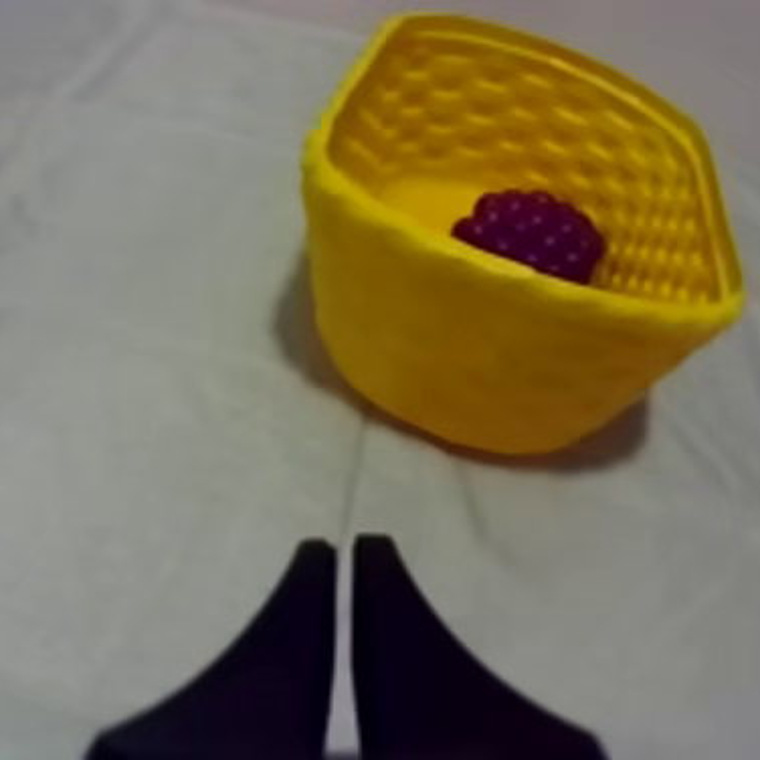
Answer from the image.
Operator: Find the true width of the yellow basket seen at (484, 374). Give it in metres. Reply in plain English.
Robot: About 0.161 m.
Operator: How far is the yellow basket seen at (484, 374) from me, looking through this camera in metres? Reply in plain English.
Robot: The depth is 0.288 m.
